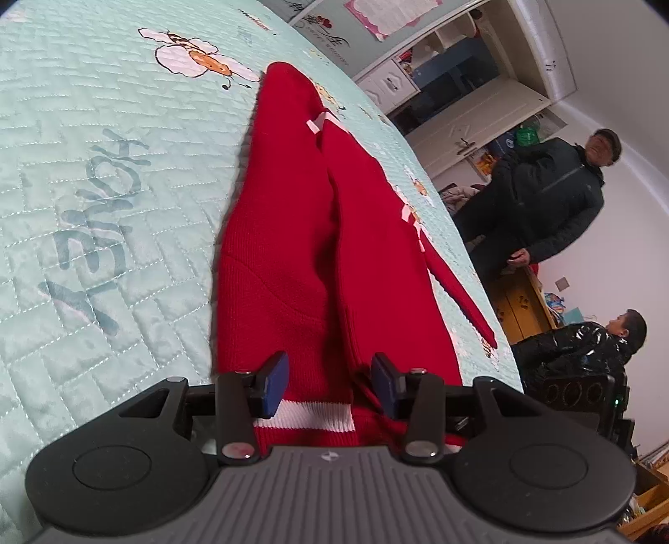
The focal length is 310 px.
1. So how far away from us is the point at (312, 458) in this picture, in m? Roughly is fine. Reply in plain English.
The point at (312, 458) is at a depth of 0.06 meters.
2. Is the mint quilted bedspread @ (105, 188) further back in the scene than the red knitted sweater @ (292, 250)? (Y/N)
N
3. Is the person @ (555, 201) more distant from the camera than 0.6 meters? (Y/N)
Y
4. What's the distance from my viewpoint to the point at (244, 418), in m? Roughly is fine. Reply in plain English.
In this image, the depth of the point at (244, 418) is roughly 0.08 meters.
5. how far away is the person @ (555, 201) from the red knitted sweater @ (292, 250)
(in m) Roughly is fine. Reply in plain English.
distance from the red knitted sweater @ (292, 250) to the person @ (555, 201) is roughly 1.39 meters
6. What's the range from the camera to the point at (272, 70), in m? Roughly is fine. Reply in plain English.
Looking through the camera, the point at (272, 70) is about 0.38 meters away.
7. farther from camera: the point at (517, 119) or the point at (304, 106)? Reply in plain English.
Given the point at (517, 119) and the point at (304, 106), the farther one from the lens is the point at (517, 119).
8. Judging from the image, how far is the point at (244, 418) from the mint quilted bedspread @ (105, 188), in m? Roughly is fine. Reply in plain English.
The distance from the point at (244, 418) to the mint quilted bedspread @ (105, 188) is 0.14 meters.
